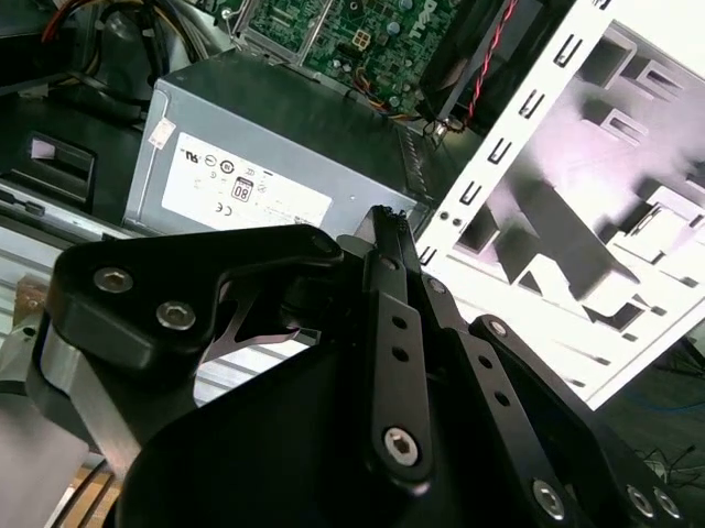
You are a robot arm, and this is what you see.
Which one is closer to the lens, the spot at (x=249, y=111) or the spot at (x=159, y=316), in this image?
The spot at (x=159, y=316).
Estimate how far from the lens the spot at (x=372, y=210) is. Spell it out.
One hundred sixty millimetres.
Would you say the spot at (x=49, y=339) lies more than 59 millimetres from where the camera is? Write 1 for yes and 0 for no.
1
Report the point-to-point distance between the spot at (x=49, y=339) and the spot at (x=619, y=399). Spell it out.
Two thousand forty-three millimetres.
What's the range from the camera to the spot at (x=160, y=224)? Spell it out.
Two hundred twenty-eight millimetres.
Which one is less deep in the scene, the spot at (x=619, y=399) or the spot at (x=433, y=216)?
The spot at (x=433, y=216).
